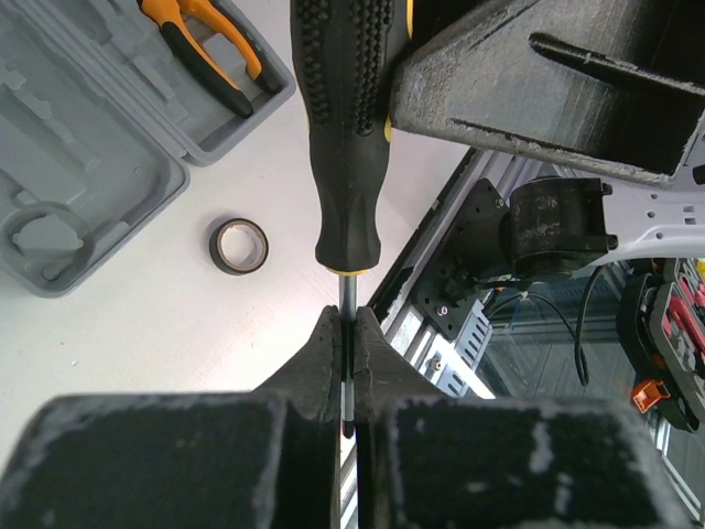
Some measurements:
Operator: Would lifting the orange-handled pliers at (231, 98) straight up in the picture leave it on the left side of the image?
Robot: Yes
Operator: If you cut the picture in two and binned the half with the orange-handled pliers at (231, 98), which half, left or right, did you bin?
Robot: Left
